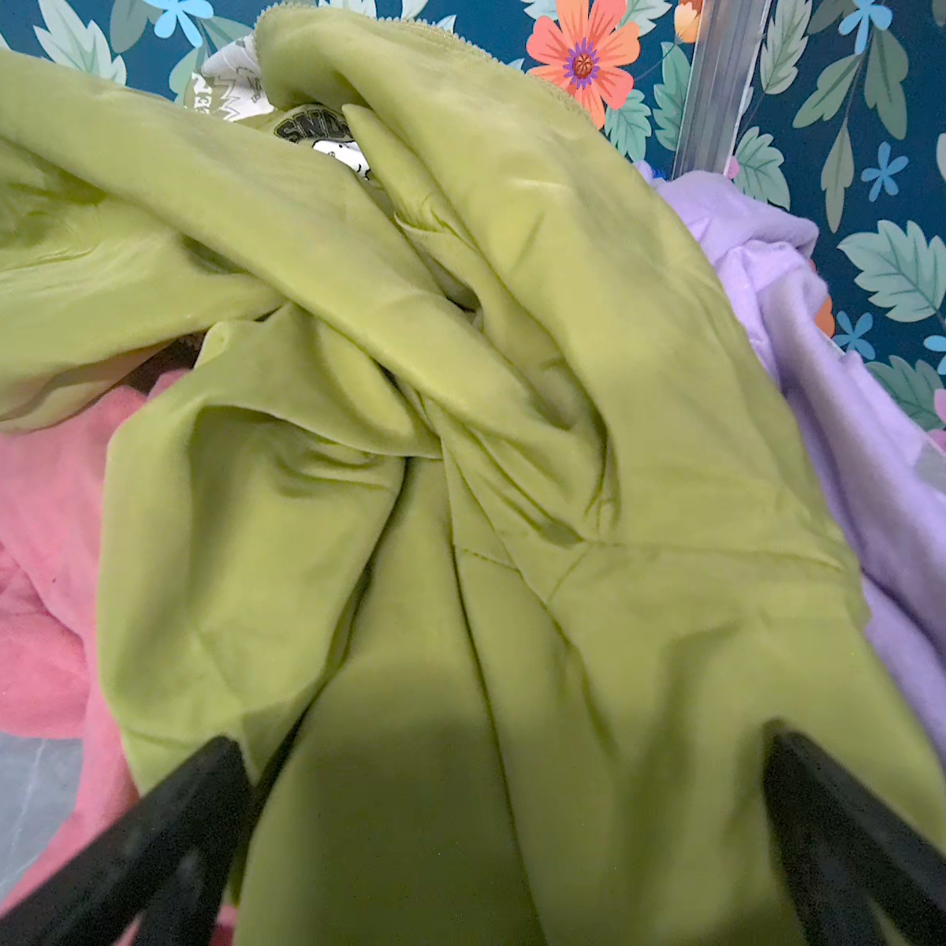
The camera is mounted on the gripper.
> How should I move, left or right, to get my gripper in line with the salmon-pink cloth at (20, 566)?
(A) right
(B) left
(B) left
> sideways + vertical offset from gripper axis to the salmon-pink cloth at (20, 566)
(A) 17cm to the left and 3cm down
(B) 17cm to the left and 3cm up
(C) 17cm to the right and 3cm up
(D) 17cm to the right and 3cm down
(A) 17cm to the left and 3cm down
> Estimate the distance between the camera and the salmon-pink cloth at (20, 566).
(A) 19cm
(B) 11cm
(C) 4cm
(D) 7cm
(A) 19cm
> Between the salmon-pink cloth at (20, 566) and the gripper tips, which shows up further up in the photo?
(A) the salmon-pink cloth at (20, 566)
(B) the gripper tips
(A) the salmon-pink cloth at (20, 566)
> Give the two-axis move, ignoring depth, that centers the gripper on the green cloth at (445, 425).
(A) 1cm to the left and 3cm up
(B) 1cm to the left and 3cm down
(A) 1cm to the left and 3cm up
